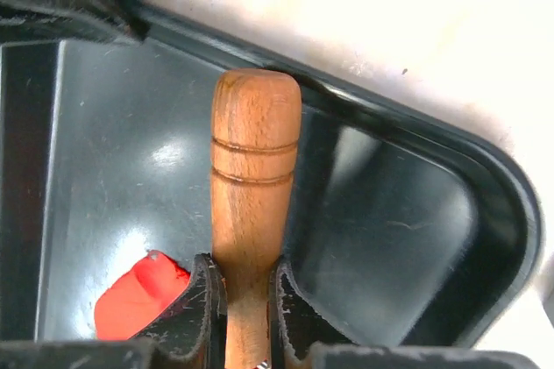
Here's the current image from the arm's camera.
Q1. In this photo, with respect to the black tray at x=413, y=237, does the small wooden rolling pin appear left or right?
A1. left

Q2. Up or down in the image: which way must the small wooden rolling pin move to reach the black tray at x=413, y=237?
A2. down

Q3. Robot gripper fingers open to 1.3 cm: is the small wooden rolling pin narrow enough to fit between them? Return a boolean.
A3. false

